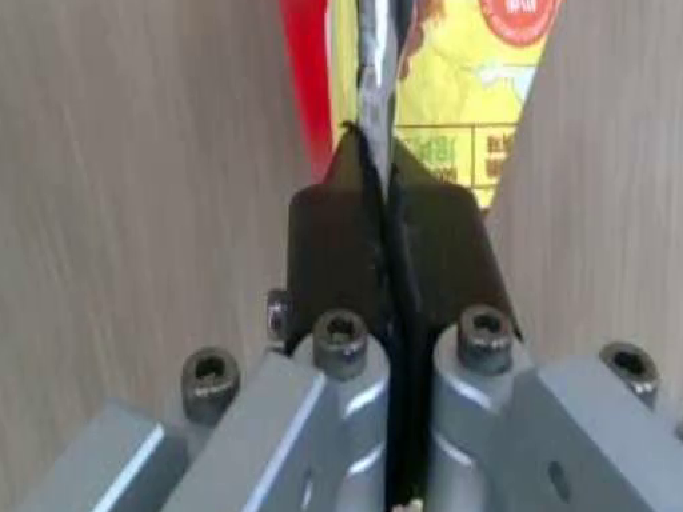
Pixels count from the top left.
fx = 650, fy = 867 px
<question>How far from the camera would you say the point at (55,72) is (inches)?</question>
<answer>Approximately 7.6 in.</answer>
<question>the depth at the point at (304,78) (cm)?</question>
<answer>It's about 21.2 cm away.</answer>
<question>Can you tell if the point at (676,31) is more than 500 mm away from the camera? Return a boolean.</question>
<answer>False</answer>
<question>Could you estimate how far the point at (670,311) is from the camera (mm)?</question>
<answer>Roughly 233 mm from the viewpoint.</answer>
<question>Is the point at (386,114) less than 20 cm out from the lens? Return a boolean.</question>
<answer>True</answer>
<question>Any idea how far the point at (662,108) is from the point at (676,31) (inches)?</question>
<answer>1.0 in or so.</answer>
